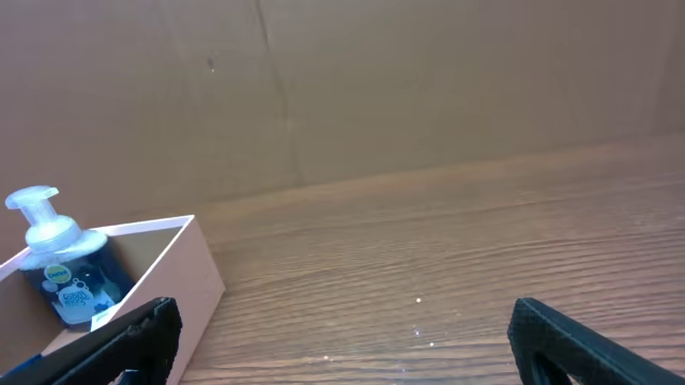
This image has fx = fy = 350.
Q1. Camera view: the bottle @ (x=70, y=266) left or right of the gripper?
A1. left

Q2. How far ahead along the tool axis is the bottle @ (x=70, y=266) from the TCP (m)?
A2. approx. 0.213 m

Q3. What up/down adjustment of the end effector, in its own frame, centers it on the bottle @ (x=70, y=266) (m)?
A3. down: 0.145 m

